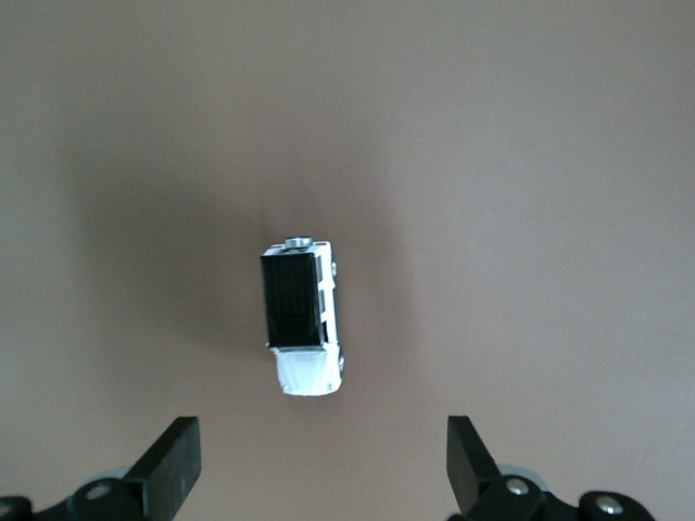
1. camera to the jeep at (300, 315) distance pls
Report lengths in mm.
312mm
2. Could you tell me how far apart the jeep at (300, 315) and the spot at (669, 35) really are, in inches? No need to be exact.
13in
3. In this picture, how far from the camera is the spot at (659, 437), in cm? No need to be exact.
33cm
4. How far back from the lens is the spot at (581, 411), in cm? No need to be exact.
34cm
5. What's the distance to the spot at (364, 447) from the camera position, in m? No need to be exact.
0.37m
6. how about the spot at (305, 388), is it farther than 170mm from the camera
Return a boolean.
true
